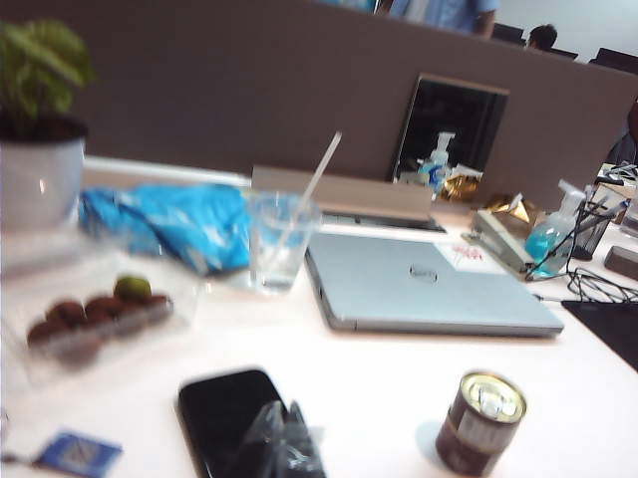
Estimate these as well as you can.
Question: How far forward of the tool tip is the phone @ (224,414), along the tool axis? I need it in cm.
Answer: Approx. 19.3 centimeters.

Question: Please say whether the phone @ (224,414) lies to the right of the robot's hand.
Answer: No.

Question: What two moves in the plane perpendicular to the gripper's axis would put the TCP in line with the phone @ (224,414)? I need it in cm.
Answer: Left by 7.7 centimeters, then down by 22.9 centimeters.

